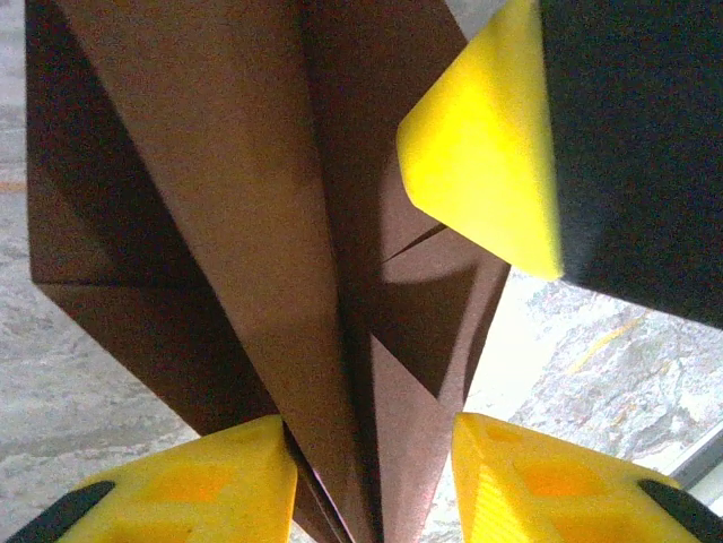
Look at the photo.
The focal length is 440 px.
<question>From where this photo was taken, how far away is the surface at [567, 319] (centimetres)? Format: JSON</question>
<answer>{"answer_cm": 14.4}</answer>
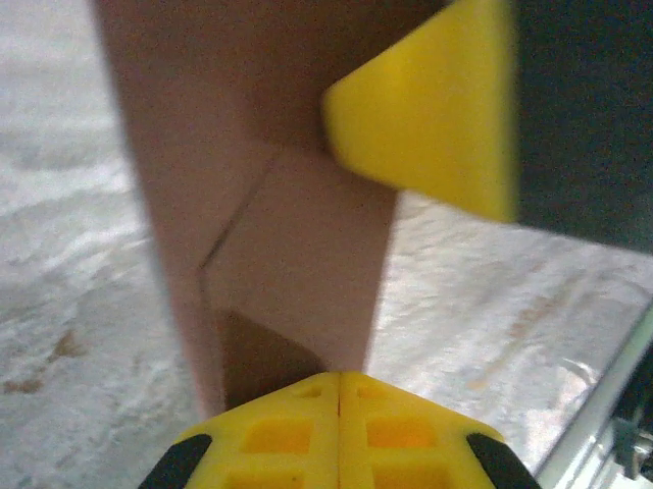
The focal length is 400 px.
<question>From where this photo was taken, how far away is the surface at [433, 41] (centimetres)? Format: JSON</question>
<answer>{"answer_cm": 5.8}</answer>
